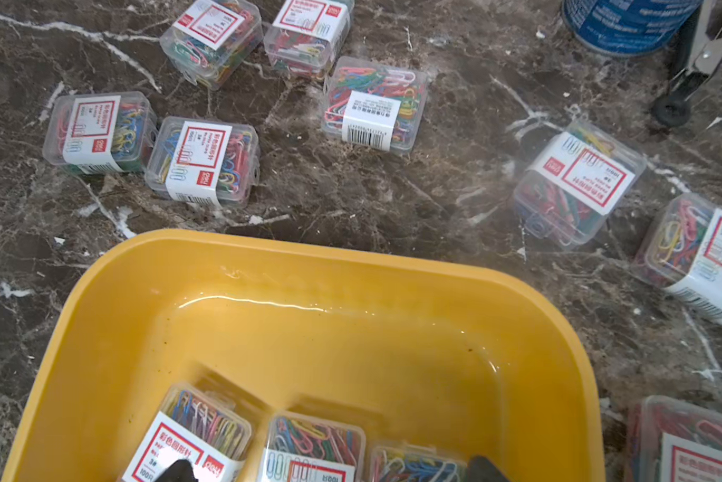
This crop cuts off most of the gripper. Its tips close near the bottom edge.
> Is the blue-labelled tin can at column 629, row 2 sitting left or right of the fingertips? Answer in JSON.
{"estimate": "right"}
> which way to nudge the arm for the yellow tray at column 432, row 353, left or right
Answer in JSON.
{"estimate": "right"}
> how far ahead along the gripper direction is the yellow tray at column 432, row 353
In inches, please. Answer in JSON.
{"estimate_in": 4.4}
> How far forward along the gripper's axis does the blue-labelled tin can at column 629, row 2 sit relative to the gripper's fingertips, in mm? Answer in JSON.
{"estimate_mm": 234}
